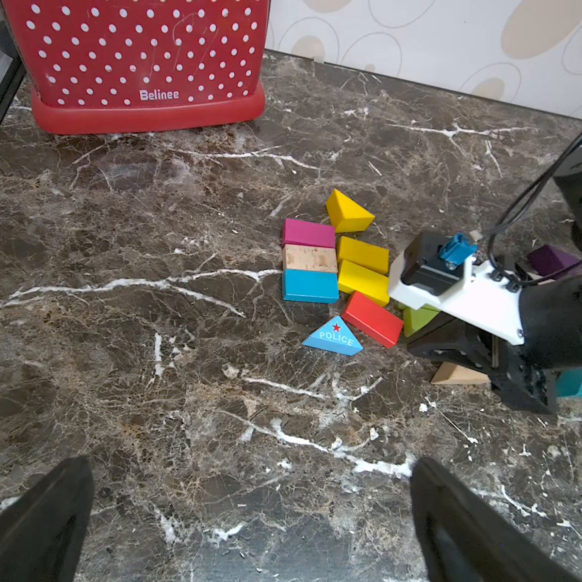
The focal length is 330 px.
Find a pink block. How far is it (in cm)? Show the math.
Location: (305, 233)
Opposite edges: (284, 231), (334, 235)
Apparent size = √((334 - 284)² + (235 - 231)²) = 50 px
Actual size ≈ 6.0 cm
Distance = focal length × actual size / apparent size = 330 × 6.0 / 50 = 39.6 cm
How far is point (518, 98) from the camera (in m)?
0.59
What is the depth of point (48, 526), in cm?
7.6
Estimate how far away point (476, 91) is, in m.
0.59
